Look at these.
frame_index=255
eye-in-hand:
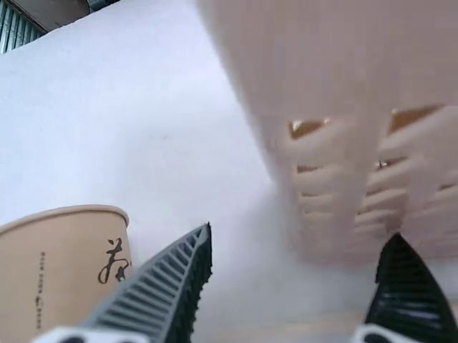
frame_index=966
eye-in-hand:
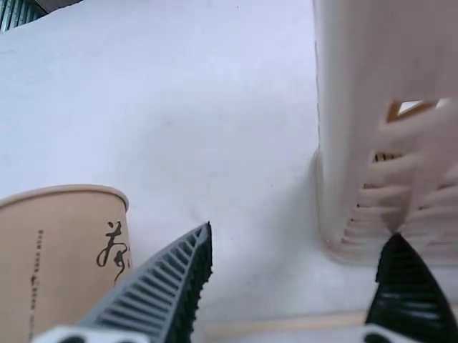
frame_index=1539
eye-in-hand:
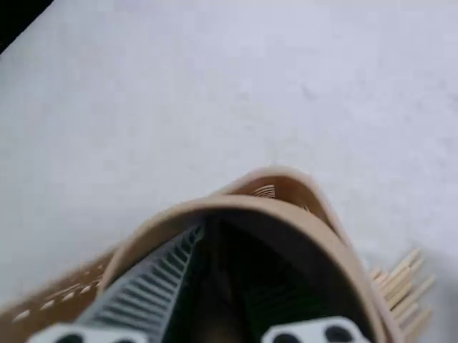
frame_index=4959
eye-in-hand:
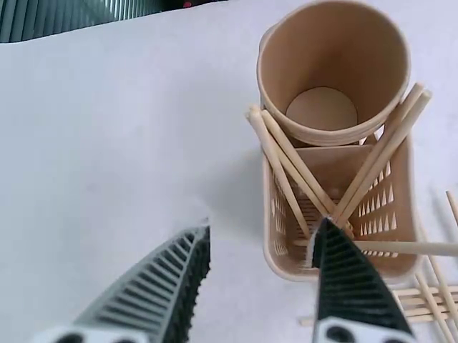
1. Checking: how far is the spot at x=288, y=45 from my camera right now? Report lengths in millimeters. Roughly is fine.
190
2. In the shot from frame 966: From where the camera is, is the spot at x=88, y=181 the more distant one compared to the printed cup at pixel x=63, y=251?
Yes.
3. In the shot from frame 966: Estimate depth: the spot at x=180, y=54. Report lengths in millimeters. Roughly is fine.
256
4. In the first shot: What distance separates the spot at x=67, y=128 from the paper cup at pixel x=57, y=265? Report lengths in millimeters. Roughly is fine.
159
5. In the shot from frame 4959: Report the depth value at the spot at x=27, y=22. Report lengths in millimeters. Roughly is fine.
658
